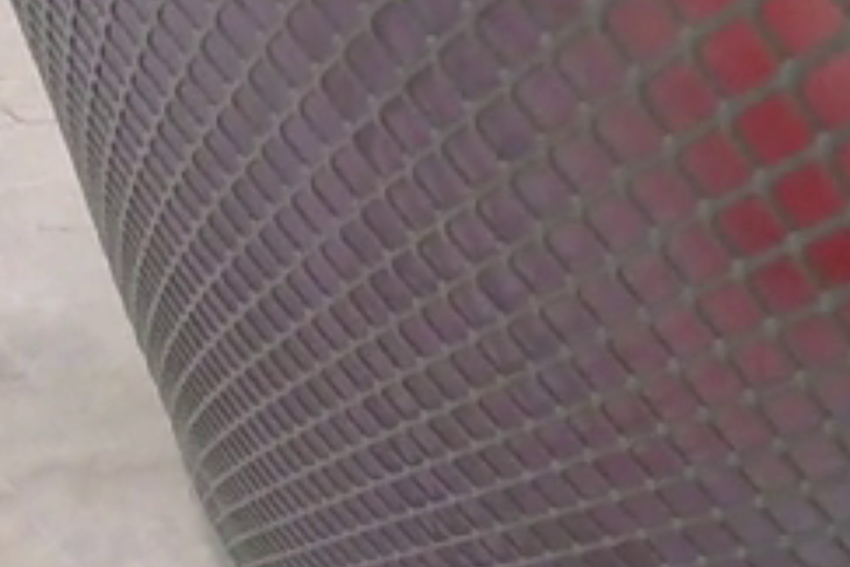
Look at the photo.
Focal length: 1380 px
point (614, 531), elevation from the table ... 2.9 in
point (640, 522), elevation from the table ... 3.0 in
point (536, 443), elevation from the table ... 3.1 in
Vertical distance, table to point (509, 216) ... 3.9 in
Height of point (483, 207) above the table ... 3.9 in
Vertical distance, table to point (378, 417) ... 2.9 in
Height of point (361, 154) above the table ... 3.9 in
